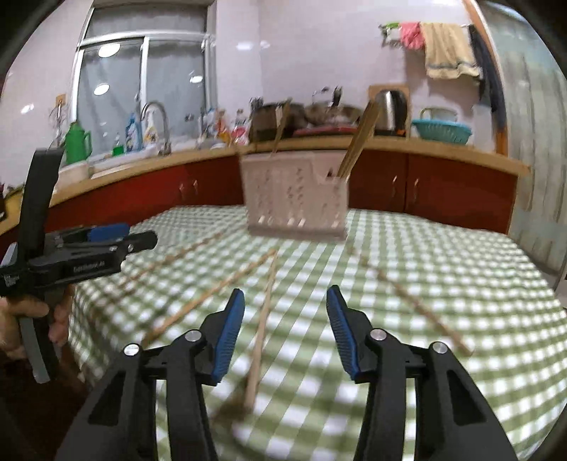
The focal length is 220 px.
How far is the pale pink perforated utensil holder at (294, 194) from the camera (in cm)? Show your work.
True span ≈ 14.4 cm
Opposite edges: (294, 151), (294, 238)
Apparent span = 238 - 151 = 87 px
Depth = focal length · true span / apparent span = 220 · 14.4 / 87 = 36.4 cm
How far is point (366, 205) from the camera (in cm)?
71.8
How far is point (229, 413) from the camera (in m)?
0.114
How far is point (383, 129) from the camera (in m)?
0.739
